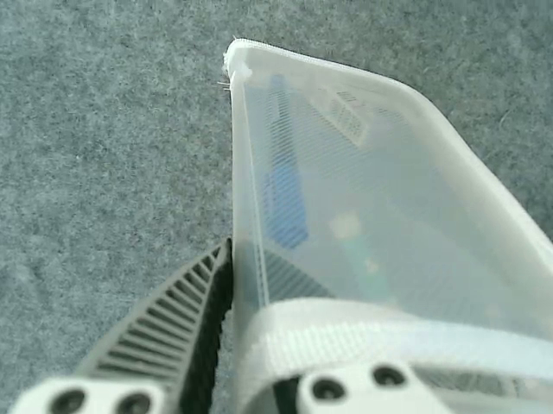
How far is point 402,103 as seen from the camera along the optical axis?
249mm

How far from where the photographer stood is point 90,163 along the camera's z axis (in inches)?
8.83

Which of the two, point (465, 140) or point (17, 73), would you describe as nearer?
point (17, 73)

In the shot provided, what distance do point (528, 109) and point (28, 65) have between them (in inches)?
12.05

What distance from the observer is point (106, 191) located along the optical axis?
0.742 ft

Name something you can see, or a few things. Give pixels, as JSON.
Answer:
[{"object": "blue pen", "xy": [283, 185]}, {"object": "translucent white pouch", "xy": [363, 198]}]

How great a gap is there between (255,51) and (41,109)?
126 millimetres

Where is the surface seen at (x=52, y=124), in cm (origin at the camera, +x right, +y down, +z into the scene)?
(-12.6, -4.8, 22.1)

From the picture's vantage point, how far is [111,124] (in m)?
0.225

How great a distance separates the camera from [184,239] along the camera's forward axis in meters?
0.233

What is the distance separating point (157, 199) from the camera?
23.0 centimetres

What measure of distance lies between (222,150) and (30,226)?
11.6 centimetres

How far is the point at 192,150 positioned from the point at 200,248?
59 mm

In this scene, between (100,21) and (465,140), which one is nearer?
(100,21)

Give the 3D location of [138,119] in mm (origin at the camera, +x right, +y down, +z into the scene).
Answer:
(-80, -53, 227)

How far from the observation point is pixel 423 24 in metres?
0.246

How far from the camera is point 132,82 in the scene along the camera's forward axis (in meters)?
0.226
